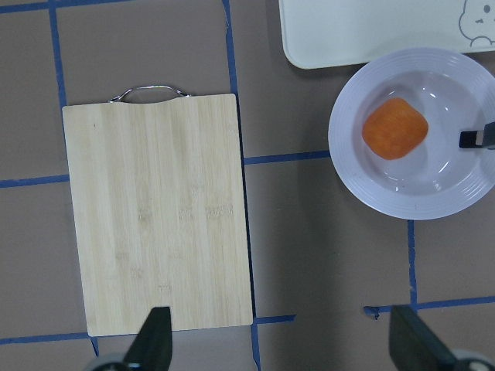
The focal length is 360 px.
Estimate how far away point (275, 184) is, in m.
0.517
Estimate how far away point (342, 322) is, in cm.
53.5
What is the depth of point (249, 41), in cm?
49.9
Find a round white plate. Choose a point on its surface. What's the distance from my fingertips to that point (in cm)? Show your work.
Where the fingertips would meet: at (277, 315), depth: about 16.0 cm
Round white plate: at (431, 183), depth: about 51.4 cm
Ahead = object depth - fingertip depth = 51.4 - 16.0 = 35.4 cm
Right of the fingertips: about 24.9 cm
Down from the fingertips: about -6.2 cm
Distance = sqrt(ahead^2 + right^2 + down^2) = sqrt(35.4^2 + 24.9^2 + (-6.2)^2) = 43.7 cm
